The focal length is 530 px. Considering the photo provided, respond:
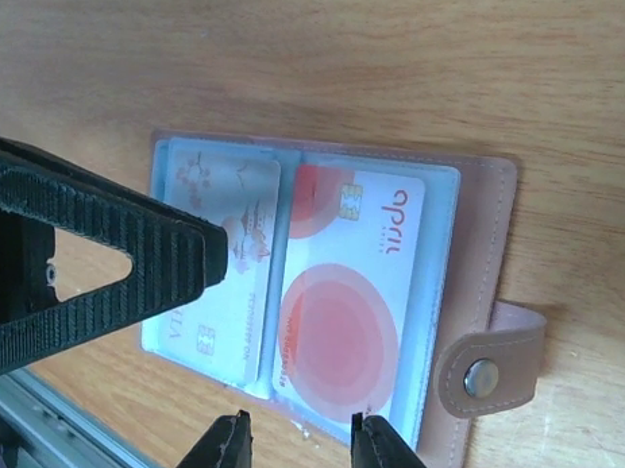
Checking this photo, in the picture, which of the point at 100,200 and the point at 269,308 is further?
the point at 269,308

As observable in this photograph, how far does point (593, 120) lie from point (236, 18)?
0.138 metres

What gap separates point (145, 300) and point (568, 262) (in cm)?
11.2

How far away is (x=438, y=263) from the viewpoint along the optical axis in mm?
151

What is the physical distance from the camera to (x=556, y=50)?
0.484 feet

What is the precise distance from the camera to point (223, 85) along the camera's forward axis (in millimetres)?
218

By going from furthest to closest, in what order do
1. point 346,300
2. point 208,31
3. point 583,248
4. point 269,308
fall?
1. point 208,31
2. point 269,308
3. point 346,300
4. point 583,248

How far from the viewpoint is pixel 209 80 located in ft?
0.730

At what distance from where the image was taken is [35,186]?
10.4cm

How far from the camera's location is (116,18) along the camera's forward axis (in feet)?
0.844

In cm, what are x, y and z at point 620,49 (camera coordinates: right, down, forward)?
(7.9, -4.7, 13.9)

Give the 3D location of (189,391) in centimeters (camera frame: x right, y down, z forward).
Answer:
(-5.6, 7.2, 23.6)

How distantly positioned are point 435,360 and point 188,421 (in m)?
0.128

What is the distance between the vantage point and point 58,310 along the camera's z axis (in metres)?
0.107

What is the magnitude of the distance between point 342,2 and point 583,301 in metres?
0.124

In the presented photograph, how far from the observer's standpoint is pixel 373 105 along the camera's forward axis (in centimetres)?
18.0

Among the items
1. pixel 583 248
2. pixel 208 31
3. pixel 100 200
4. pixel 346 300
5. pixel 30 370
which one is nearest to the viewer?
pixel 100 200

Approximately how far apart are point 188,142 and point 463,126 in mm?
109

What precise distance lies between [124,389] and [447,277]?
181 millimetres

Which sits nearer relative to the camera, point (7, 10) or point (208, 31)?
point (208, 31)

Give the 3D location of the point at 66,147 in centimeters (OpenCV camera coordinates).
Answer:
(-13.4, -4.7, 28.6)

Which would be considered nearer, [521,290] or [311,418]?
[521,290]

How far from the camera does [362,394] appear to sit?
0.169 m
